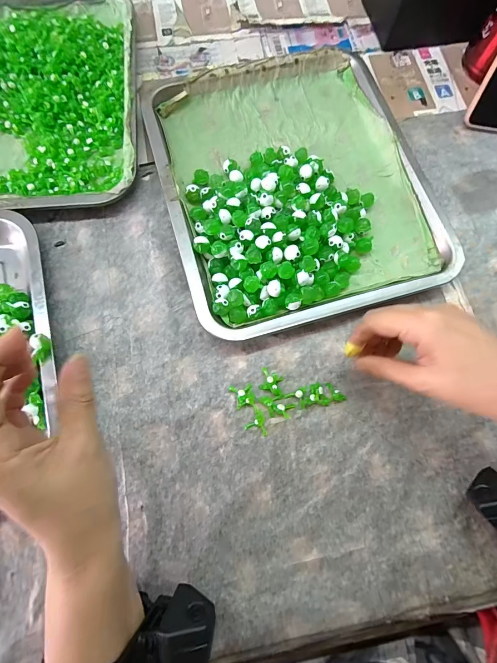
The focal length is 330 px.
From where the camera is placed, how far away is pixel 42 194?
0.328m

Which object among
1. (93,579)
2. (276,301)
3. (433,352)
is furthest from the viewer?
(276,301)

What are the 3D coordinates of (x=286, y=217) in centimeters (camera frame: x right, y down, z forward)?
(3.7, -11.1, 31.8)

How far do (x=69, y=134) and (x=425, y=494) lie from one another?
49.4cm

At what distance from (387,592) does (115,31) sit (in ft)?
2.096

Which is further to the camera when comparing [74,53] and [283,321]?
[74,53]

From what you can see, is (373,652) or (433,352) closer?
(433,352)

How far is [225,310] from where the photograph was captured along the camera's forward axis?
29.4 centimetres

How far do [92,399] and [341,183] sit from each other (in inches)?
12.79

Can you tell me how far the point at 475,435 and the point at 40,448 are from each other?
0.332m

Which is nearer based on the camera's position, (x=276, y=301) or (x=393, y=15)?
(x=276, y=301)

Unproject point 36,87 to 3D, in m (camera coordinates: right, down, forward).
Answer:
(-0.230, -0.266, 0.356)

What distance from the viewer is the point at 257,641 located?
0.241 meters

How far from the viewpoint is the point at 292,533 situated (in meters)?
0.260

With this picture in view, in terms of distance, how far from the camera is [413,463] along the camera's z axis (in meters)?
0.279

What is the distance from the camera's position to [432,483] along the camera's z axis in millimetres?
274

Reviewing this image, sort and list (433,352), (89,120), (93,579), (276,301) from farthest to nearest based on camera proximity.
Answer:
1. (89,120)
2. (276,301)
3. (433,352)
4. (93,579)

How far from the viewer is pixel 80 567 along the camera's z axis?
17.6 centimetres

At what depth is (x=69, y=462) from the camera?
0.557 ft

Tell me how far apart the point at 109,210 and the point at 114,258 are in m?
0.057

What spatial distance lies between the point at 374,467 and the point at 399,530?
0.162 feet

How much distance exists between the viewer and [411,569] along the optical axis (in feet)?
0.837

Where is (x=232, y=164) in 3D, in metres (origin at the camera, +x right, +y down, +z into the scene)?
(-0.017, -0.177, 0.345)
